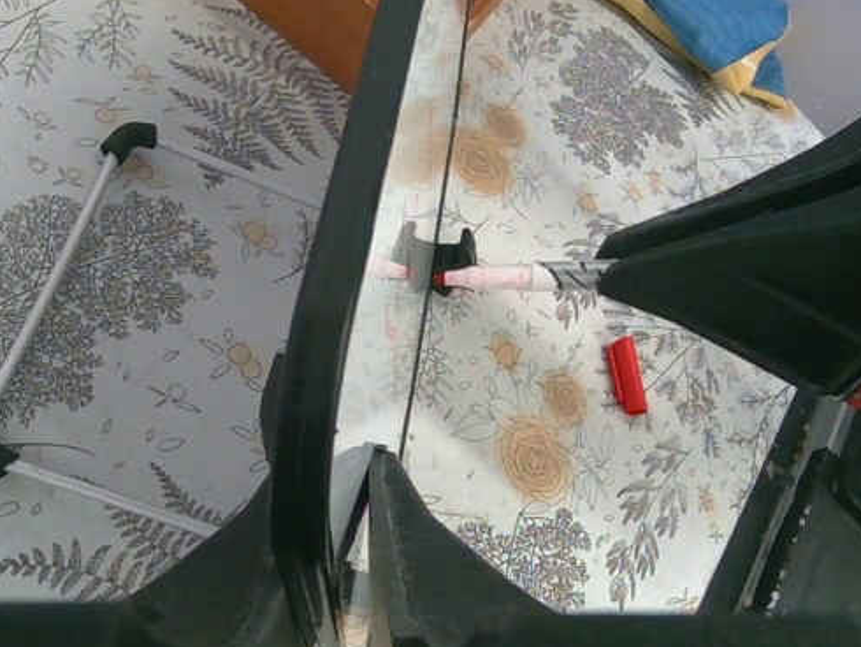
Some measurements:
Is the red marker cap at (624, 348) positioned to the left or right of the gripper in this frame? Hmm, right.
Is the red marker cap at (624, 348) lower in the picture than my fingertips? No.
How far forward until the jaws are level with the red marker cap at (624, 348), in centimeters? 18.0 cm.
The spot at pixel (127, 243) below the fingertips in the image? No.
